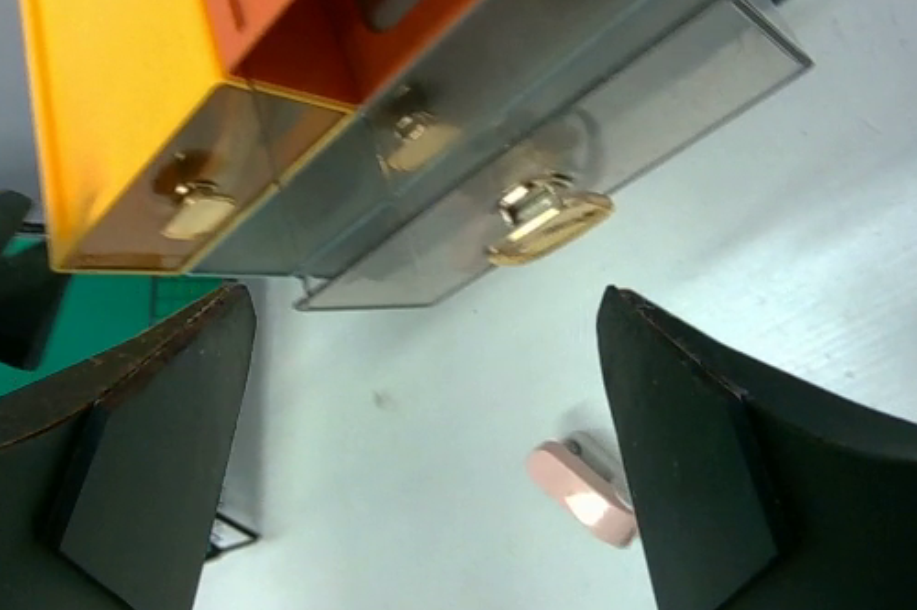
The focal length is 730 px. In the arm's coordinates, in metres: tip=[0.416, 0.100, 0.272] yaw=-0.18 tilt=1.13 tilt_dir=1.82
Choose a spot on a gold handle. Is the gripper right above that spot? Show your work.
Gold handle: pixel (543, 209)
Spot straight below the gripper: (797, 291)
Offset right in the picture: about -0.013 m
Offset up in the picture: about 0.025 m
Picture right, in the arm's axes = (cos(yaw), sin(yaw)) = (cos(-0.18), sin(-0.18)) = (0.984, -0.179)
Picture up, in the arm's axes = (-sin(yaw), cos(yaw)) = (0.179, 0.984)
Move = offset right * picture right + offset up * picture up = -0.013 * (0.984, -0.179) + 0.025 * (0.179, 0.984) = (-0.008, 0.027) m
Target = tip + move = (0.416, 0.100) + (-0.008, 0.027) = (0.408, 0.127) m
Distance to move = sqrt((-0.008)^2 + 0.027^2) = 0.028 m
Lined up (within 0.02 m)? 0.028 >= 0.02, so no
